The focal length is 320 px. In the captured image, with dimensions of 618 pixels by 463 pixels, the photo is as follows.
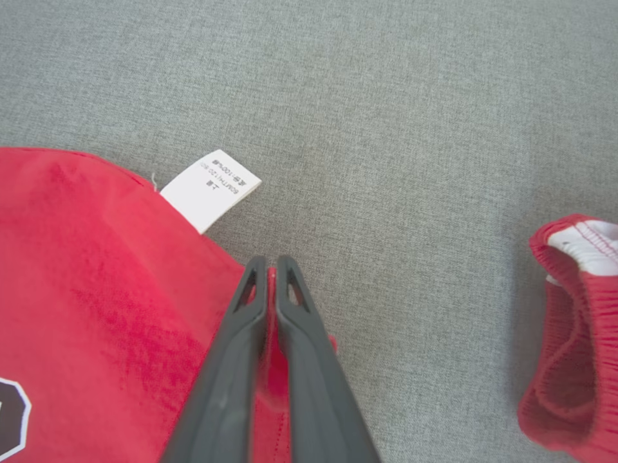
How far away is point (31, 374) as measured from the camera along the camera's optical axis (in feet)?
0.46

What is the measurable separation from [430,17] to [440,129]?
0.08 metres

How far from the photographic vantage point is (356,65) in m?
0.18

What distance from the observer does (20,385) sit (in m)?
0.14

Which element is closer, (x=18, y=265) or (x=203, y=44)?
(x=18, y=265)

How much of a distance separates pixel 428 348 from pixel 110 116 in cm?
20.7

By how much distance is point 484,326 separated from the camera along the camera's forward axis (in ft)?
0.54

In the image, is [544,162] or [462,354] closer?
[462,354]

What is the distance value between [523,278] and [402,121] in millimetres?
104

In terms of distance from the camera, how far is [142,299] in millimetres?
146

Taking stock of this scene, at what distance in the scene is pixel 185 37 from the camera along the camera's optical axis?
179 millimetres

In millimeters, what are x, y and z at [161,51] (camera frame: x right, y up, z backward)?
(-85, 105, -175)

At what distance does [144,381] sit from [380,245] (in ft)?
0.43

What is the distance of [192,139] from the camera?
0.543 ft

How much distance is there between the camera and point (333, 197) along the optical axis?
0.549 ft

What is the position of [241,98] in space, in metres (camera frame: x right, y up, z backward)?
(-0.037, 0.074, -0.173)

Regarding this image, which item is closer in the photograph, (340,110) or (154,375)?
(154,375)

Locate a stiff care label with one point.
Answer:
(210, 189)
